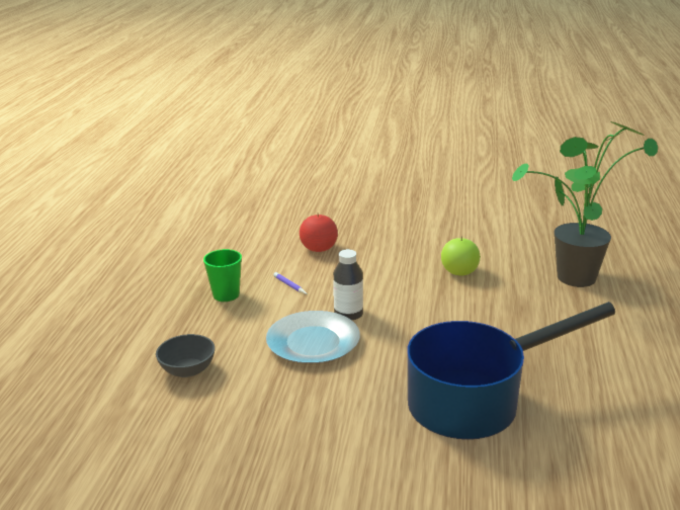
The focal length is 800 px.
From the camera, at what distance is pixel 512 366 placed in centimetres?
120.3

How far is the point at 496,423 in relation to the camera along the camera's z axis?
1.13m

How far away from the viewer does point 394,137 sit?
229.1 cm

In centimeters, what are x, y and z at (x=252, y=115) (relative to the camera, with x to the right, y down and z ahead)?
(-27.3, -43.4, 249.0)

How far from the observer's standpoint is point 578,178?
54.05 inches

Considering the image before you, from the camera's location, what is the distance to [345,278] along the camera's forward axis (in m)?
1.38

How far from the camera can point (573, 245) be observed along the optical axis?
146.1cm

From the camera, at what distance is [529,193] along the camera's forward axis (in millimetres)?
1910

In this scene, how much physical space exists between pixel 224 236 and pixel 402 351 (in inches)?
22.63

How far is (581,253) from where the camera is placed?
1.46 m

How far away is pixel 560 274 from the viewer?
1.52m

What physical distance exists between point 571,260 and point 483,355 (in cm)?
34.4

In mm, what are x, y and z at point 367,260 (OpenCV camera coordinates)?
(57, 11, 1624)

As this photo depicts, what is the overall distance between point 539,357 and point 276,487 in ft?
1.65

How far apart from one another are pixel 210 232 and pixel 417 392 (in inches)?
30.22

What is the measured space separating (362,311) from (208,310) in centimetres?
28.3

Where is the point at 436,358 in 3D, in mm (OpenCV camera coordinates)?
(153, 164, 1258)
